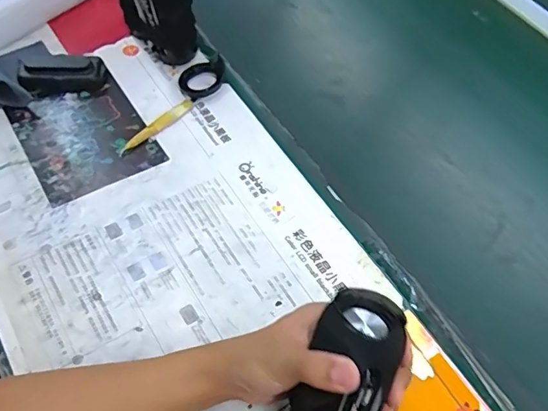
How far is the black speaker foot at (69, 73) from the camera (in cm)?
61.3
